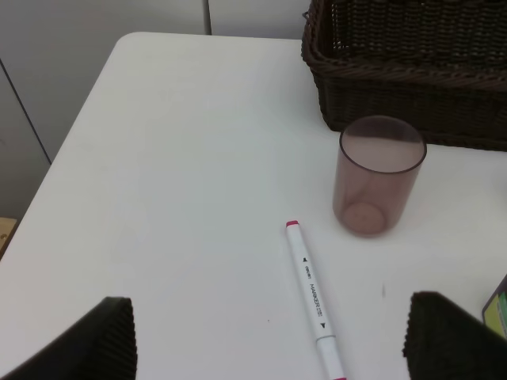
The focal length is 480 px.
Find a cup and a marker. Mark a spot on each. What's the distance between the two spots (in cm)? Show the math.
Cup: pixel (378, 174), depth: about 34.0 cm
Marker: pixel (313, 298), depth: about 35.8 cm
Gap across the image: about 10.1 cm
Depth gap = 35.8 - 34.0 = 1.8 cm
Distance = sqrt(gap across the image^2 + depth gap^2) = sqrt(10.1^2 + 1.8^2) = 10.3 cm
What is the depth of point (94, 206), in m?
0.436
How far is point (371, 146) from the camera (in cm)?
37.2
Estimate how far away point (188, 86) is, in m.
0.546
